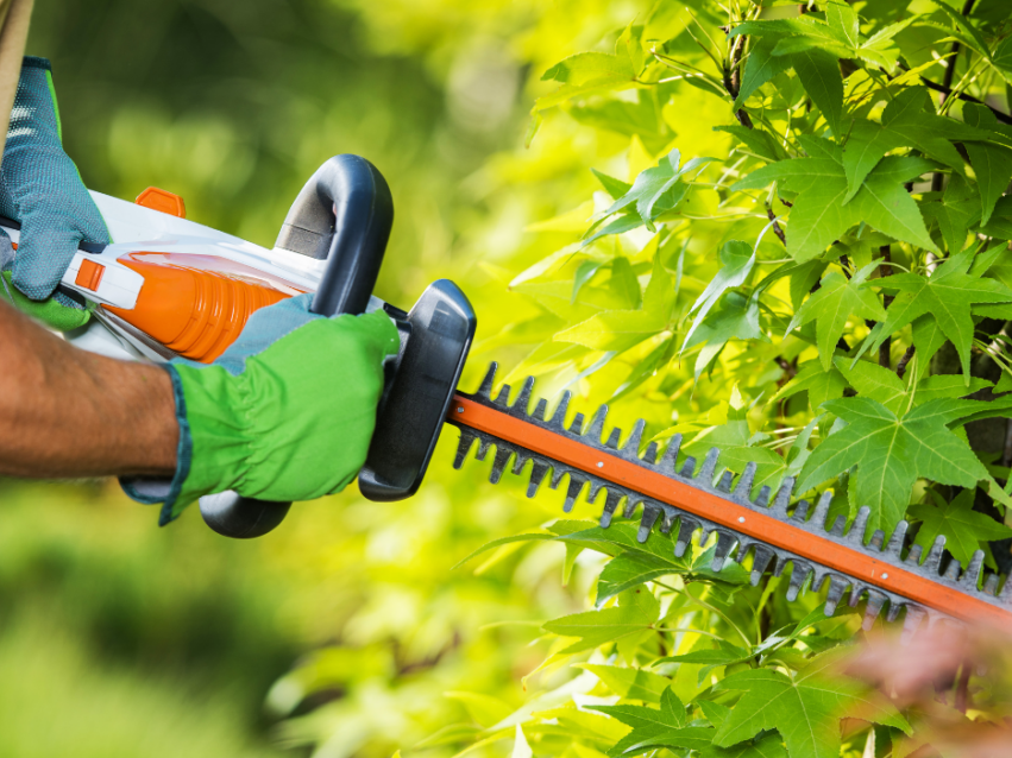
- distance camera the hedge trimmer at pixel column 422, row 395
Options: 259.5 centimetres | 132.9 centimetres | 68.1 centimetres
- 68.1 centimetres
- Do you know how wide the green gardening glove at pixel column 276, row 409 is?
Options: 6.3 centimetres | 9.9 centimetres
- 9.9 centimetres
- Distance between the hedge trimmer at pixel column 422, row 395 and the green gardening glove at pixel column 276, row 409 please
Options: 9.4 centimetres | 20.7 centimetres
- 9.4 centimetres
